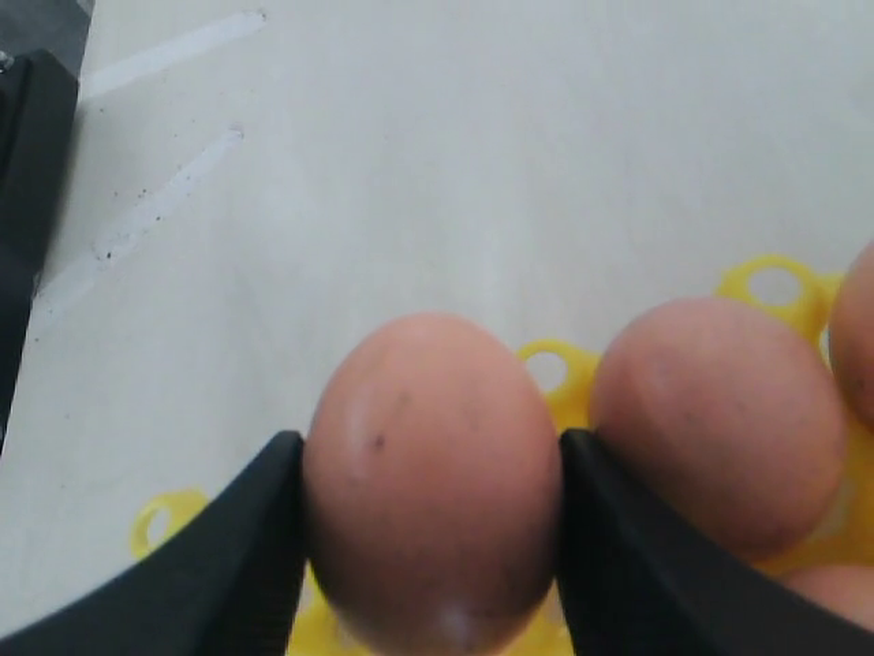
the seated egg alignment move from the gripper axis ... 46 mm to the right, 16 mm up
the seated egg depth (from camera) ... 107 mm
